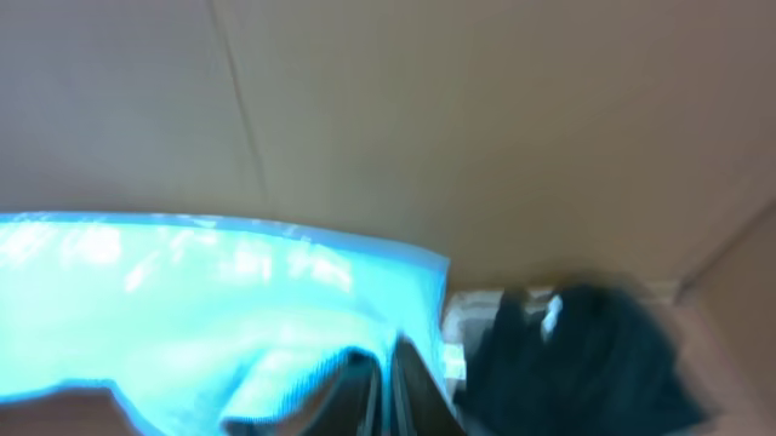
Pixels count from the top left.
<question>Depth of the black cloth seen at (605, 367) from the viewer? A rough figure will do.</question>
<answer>around 46 centimeters</answer>
